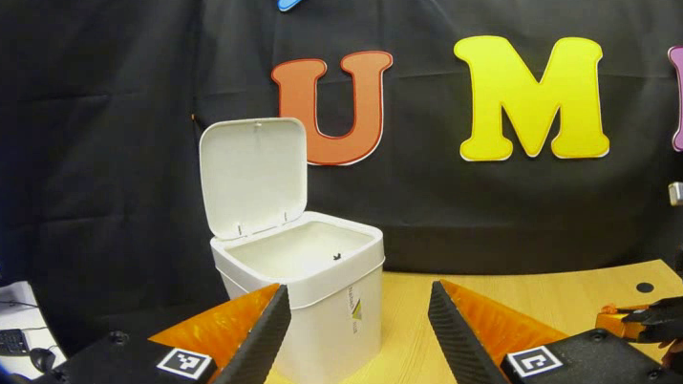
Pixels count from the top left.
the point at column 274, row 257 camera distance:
0.494 metres
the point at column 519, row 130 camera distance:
0.536 metres
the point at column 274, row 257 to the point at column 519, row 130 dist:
0.544 metres
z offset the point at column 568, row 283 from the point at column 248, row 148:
0.120 metres
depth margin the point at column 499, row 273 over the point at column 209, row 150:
0.283 metres
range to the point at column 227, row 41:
0.736 metres
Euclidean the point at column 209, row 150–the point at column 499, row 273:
0.695 metres
